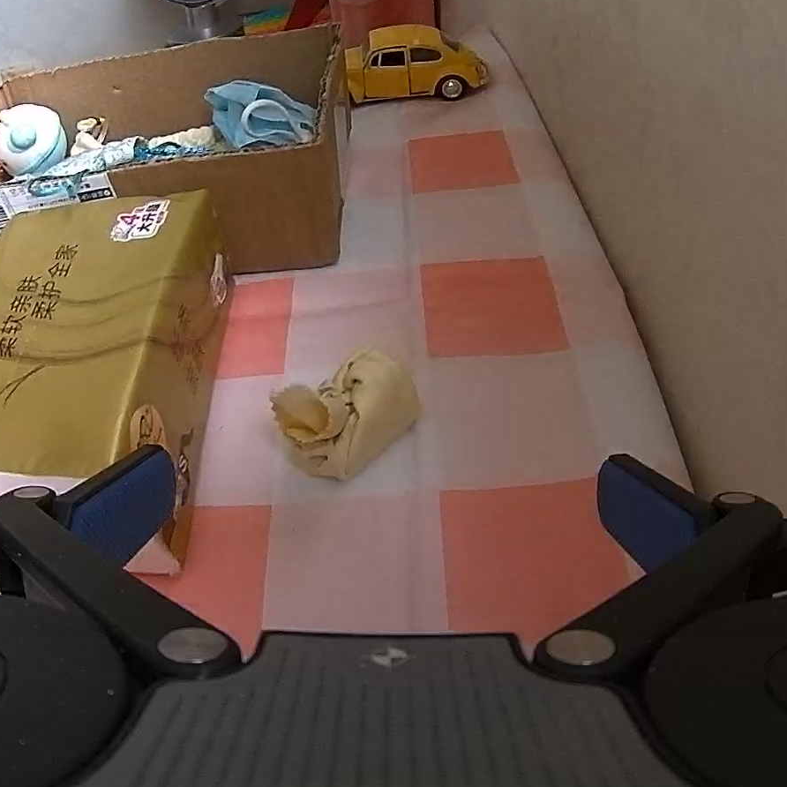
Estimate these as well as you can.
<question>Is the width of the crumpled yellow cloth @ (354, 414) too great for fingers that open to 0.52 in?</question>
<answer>Yes.</answer>
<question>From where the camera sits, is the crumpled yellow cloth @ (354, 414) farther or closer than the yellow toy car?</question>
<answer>Closer.</answer>
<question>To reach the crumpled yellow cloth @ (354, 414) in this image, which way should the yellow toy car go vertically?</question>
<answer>Down.</answer>
